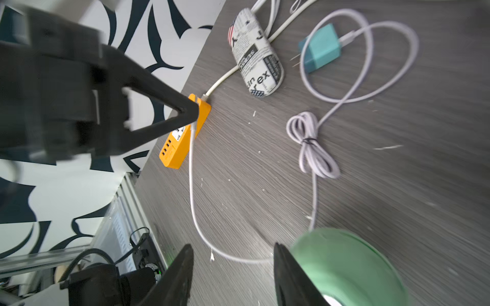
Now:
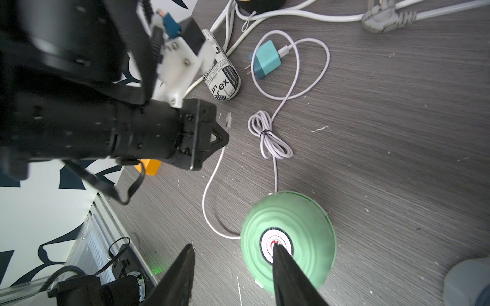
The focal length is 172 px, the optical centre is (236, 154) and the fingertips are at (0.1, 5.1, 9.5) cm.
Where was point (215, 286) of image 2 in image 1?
[233, 304]
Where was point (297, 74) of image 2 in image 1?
[365, 70]
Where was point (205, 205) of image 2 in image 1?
[228, 213]
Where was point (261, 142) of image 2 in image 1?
[302, 153]
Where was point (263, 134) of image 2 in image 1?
[306, 142]
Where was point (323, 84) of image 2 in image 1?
[401, 88]
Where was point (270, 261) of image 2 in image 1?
out of view
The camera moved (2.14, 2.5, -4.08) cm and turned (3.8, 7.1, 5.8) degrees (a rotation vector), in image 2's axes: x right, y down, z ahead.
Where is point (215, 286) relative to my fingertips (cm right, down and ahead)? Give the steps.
Match in image 1: (233, 304)
Lens distortion: small
With the camera's turn undone = (233, 304) rotated by (-3.8, -7.1, -5.8) degrees = (228, 327)
Disparity in y = 327 - 286 = 41 px
Pixels from centre = 327 - 154 = 173 px
Depth = (focal length * move down - pixels from centre * move ahead) / disparity = (172 * 2.5 - 173 * (-4.08)) / 41 = (430 - (-705.84)) / 41 = 1135.84 / 41 = 27.7 cm
Right of the camera ≈ -3.3 cm
Down from the camera ≈ 19.9 cm
Offset = (right, down, depth) - fingertips = (-3.3, 19.9, 27.7) - (0.1, 5.1, 9.5) = (-3.4, 14.8, 18.2) cm
If I closed now, would that point be between the fingertips? no
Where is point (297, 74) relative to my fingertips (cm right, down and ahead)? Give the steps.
Match in image 1: (365, 70)
Lens distortion: small
With the camera's turn undone = (365, 70) rotated by (-3.8, -7.1, -5.8) degrees = (324, 79)
Disparity in x = 324 - 297 = 27 px
Pixels from centre = 324 - 236 = 88 px
Depth = (focal length * move right - pixels from centre * move ahead) / disparity = (172 * 2.14 - 88 * (-4.08)) / 27 = (368.08 - (-359.04)) / 27 = 727.12 / 27 = 26.9 cm
Right of the camera ≈ 9.7 cm
Down from the camera ≈ -11.7 cm
Offset = (right, down, depth) - fingertips = (9.7, -11.7, 26.9) - (0.1, 5.1, 9.5) = (9.6, -16.8, 17.4) cm
If I closed now, would that point be between the fingertips? no
